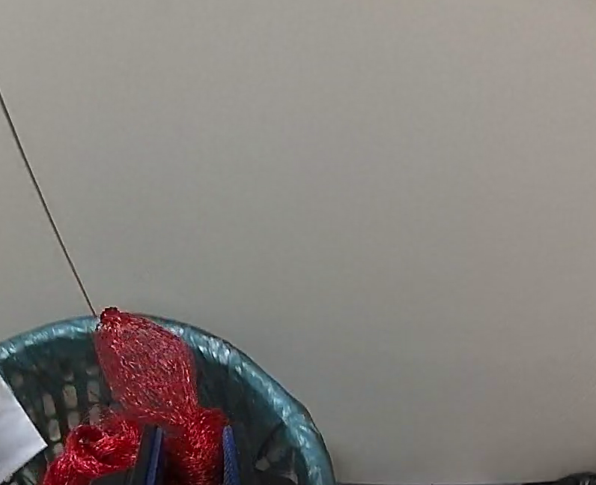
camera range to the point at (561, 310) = 11.0 inches
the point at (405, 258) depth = 10.0 inches
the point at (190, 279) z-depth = 10.9 inches
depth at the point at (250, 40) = 6.8 inches
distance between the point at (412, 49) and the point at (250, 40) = 2.5 inches
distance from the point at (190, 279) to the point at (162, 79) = 5.2 inches
